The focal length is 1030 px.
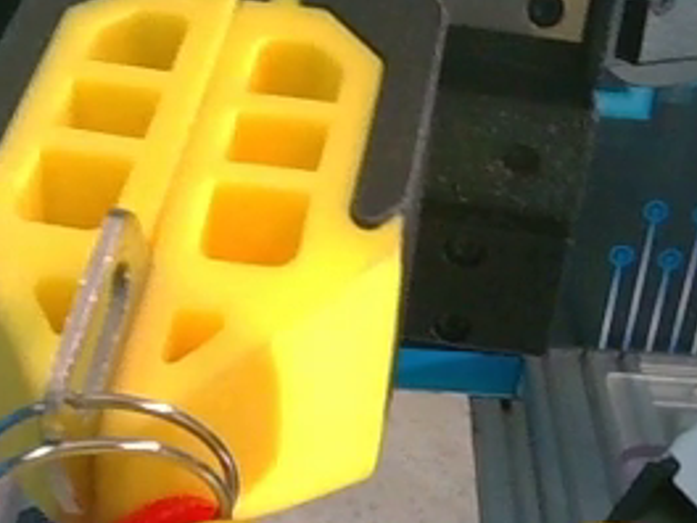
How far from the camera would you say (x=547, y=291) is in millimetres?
166

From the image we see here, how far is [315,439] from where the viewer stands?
10.6 centimetres

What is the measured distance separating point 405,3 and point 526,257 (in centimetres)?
5.4

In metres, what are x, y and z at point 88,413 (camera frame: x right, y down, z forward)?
(-0.022, 0.013, 0.088)

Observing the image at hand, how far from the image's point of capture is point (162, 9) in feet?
0.40

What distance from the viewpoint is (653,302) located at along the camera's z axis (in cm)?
76.9

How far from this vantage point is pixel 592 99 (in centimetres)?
15.5

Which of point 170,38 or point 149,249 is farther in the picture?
point 170,38

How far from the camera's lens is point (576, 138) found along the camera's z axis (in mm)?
156

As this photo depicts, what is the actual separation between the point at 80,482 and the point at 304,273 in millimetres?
28

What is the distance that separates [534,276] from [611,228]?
59.7 cm

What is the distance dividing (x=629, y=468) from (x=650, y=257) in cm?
16.0

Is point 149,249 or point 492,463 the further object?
point 492,463

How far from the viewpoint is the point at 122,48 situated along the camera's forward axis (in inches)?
4.82

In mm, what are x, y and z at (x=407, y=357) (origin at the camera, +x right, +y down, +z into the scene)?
(46, 73, 795)

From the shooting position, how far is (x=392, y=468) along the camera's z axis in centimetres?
67.9

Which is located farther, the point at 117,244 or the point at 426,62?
the point at 426,62
